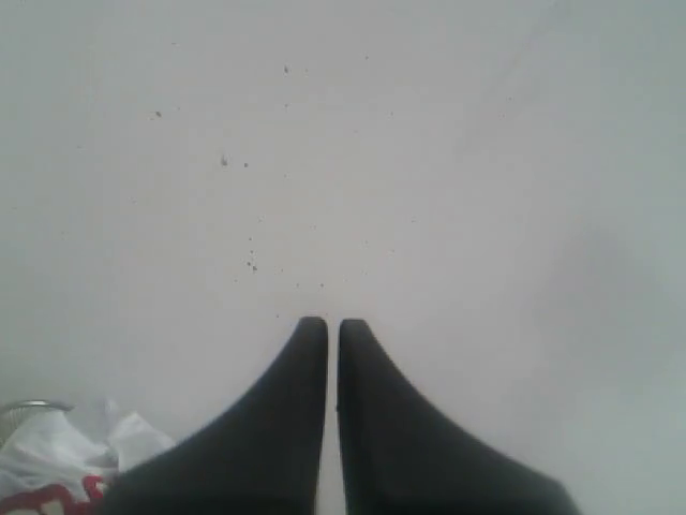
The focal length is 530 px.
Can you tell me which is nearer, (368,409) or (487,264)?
(368,409)

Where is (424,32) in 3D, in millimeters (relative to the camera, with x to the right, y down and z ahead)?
(102, -242, 640)

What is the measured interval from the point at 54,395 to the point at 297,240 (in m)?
0.357

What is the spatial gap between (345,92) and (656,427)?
0.667 metres

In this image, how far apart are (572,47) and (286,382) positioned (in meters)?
0.701

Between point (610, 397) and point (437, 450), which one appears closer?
point (437, 450)

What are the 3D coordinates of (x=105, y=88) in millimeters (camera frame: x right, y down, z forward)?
(-273, -168, 618)

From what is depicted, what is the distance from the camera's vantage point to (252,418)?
72 mm

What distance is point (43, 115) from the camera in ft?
2.021

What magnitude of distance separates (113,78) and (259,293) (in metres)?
0.308

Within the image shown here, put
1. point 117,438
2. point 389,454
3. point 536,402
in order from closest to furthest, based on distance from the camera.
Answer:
point 389,454 < point 117,438 < point 536,402

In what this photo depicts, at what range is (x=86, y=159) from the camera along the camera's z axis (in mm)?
628

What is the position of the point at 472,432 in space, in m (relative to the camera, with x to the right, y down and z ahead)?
(0.187, 0.284, 0.756)

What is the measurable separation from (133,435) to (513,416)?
0.517 m

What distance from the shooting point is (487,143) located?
0.678 meters

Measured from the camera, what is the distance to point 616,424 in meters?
0.785

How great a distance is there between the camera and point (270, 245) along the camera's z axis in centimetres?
66.7

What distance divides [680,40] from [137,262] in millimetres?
735

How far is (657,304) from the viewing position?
75.6cm

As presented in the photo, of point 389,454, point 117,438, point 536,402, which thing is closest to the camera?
point 389,454

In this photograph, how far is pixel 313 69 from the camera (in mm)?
635

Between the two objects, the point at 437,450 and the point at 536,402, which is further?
the point at 536,402

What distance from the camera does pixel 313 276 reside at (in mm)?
680
